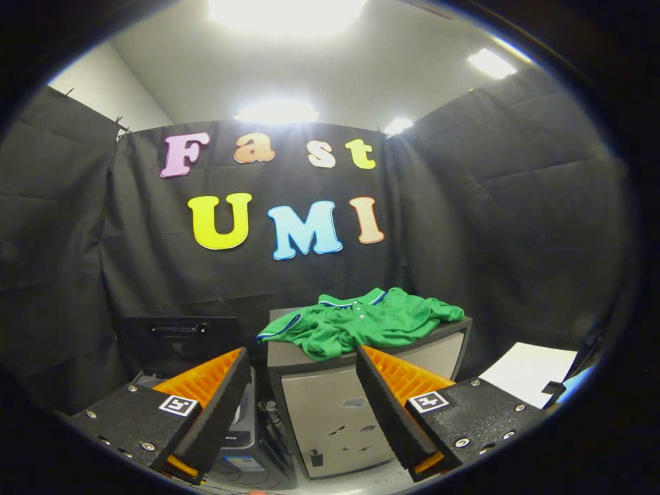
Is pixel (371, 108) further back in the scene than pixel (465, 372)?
yes
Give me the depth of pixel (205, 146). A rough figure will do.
990 millimeters
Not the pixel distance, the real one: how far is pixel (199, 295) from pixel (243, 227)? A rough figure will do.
440 millimeters
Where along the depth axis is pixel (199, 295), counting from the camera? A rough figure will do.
900 millimeters
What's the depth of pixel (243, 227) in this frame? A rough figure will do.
1047 millimeters
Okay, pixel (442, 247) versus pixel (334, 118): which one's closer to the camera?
pixel (442, 247)
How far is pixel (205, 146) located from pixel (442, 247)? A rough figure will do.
1417 millimeters
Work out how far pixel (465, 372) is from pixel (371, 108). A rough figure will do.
3068 millimeters
